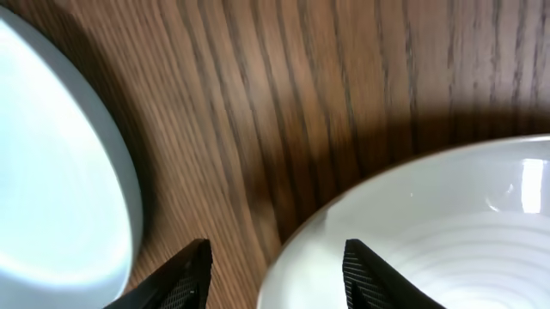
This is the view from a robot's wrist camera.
Along the tool's pointing axis, how far past the tip is the blue plate seen at (x=60, y=189)? Round it.
5 cm
L/R offset to the blue plate seen at (x=60, y=189) from the tips? Round it.
11 cm left
